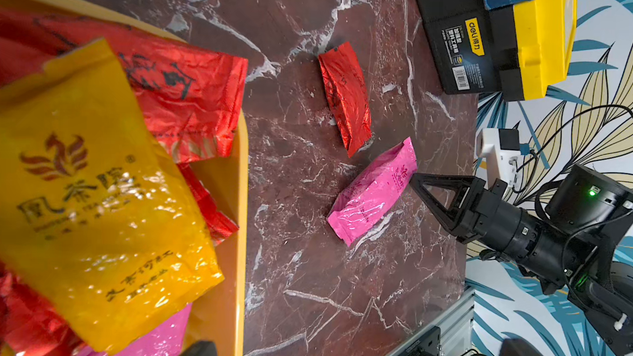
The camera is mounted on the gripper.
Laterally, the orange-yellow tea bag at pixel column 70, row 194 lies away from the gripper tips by 3.7 in to the left.
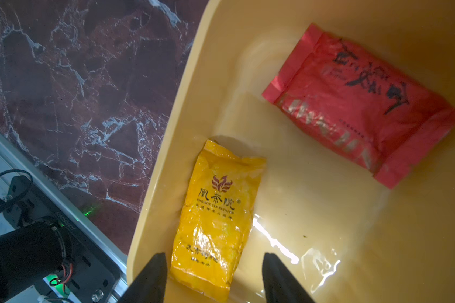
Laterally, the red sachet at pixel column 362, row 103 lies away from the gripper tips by 3.4 in to the right.
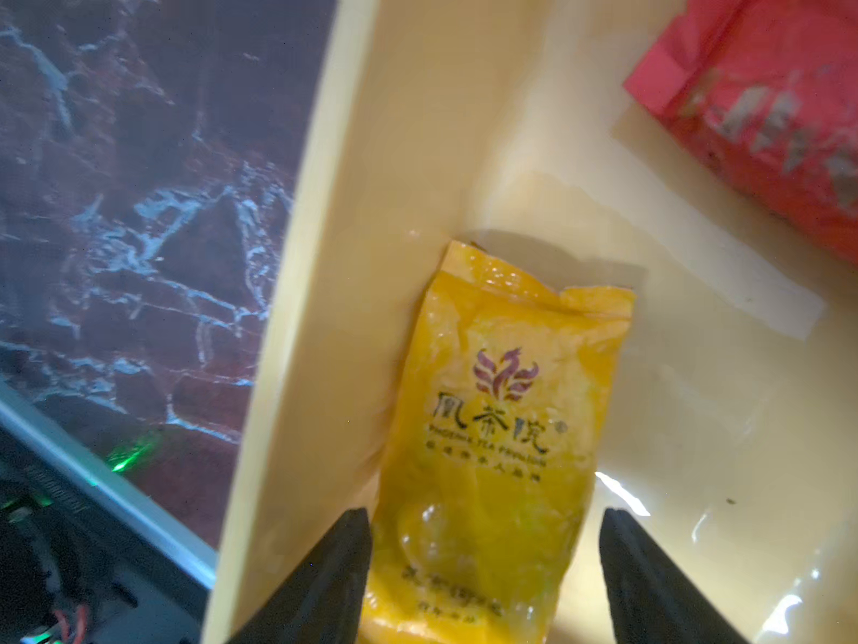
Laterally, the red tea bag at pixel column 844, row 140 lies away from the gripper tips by 2.7 in to the right.
